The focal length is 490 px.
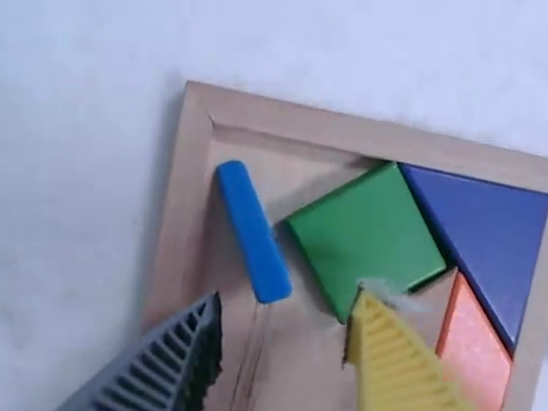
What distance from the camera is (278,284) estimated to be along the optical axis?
0.115 m

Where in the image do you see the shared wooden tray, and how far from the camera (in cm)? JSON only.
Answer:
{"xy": [175, 182], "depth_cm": 13.7}

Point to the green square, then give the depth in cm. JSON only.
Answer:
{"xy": [365, 237], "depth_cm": 14.0}

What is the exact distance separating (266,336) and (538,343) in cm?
8.1

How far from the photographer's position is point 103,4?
0.453 ft

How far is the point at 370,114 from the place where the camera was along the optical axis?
14.9cm

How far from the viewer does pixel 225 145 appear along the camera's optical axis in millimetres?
140

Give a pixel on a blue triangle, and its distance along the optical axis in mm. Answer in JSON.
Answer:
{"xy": [485, 237], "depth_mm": 144}

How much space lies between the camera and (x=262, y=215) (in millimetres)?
127

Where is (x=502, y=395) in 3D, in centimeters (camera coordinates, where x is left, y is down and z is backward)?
(-6.8, 5.6, -14.8)

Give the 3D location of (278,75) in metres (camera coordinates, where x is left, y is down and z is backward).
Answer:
(-0.001, -0.038, -0.145)

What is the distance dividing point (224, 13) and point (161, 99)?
0.030 m

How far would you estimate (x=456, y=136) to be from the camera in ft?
0.500

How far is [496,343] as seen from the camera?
0.477 ft

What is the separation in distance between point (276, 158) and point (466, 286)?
0.216ft

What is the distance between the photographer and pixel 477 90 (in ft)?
0.501

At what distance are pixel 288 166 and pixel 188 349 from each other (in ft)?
0.204
